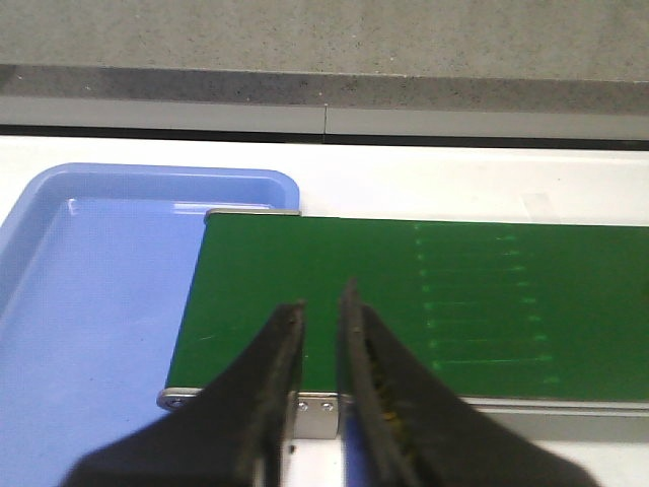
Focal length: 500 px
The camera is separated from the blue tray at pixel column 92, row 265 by 0.452 meters.
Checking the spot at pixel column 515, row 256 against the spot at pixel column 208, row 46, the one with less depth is the spot at pixel column 515, row 256.
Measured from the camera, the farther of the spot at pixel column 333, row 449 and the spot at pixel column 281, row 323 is the spot at pixel column 333, row 449.
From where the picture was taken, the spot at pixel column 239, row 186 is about 0.501 meters away.
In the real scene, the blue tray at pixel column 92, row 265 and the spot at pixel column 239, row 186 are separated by 0.153 meters, point to point.
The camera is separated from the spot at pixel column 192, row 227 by 0.486 meters.
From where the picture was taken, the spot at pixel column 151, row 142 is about 0.574 meters away.
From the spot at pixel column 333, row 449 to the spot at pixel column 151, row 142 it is 0.393 meters.
